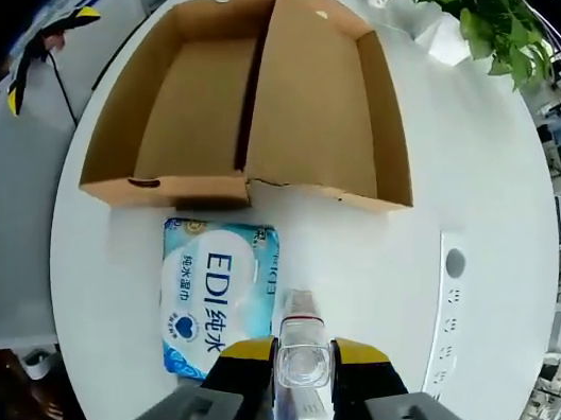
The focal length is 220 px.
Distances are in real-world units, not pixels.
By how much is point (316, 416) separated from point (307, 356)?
119 millimetres

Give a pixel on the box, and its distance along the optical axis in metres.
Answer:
(248,99), 0.252 metres

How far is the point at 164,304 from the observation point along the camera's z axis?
141 mm

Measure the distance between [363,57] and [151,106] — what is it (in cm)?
30.3

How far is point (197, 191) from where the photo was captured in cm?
16.4

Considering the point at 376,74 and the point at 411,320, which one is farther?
the point at 376,74

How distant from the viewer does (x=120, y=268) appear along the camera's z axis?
0.676 ft

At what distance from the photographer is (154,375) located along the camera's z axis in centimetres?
18.1

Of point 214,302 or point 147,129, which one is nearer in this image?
point 214,302

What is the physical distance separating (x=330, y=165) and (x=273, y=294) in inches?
5.45

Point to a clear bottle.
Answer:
(301, 369)

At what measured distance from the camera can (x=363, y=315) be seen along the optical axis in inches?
8.27

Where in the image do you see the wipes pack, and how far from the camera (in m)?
(220, 296), 0.147 m

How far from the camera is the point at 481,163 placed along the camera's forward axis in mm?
266

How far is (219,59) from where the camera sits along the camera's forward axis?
0.267 metres

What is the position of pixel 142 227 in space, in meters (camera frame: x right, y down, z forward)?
(-0.155, 0.015, 0.217)

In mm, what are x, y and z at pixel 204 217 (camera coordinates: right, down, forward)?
(-79, 7, 223)

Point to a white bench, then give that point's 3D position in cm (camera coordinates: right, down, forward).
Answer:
(465, 173), at (28.2, -6.7, 25.7)

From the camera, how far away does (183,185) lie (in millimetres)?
149

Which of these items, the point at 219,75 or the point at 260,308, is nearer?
the point at 260,308

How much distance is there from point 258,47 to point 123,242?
0.321 meters
